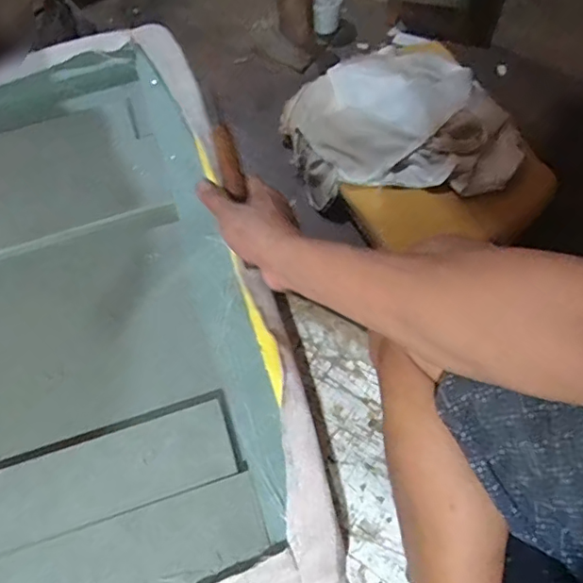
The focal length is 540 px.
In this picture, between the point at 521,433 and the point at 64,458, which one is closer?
the point at 521,433

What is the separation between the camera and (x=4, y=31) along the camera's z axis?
2.270 ft

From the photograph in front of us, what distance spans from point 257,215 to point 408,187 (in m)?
0.934

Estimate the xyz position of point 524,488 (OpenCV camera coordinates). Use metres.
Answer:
(0.178, 0.150, 0.409)

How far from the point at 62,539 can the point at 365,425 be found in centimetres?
30.2

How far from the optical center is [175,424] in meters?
0.506

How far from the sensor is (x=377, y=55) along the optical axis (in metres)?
1.481

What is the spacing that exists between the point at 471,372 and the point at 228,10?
1.605m

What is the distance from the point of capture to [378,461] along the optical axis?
0.544m

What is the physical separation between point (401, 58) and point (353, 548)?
132.4cm

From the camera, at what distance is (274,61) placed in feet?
5.311

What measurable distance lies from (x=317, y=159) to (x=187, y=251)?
0.879 m

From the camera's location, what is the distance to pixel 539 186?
134.5 cm

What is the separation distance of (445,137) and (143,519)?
1198 mm

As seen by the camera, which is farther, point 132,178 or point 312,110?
point 312,110

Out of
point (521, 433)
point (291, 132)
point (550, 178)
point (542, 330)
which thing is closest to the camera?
point (542, 330)

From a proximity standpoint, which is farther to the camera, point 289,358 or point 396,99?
point 396,99

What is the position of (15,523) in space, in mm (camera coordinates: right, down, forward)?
(-246, 207, 479)

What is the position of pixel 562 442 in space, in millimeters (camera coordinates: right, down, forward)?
(202, 113, 399)

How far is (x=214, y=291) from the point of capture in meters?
0.572

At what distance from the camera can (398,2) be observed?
64.77 inches

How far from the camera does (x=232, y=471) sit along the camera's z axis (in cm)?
50.2

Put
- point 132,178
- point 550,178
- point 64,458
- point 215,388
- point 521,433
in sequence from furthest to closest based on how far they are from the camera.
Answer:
1. point 550,178
2. point 132,178
3. point 215,388
4. point 64,458
5. point 521,433
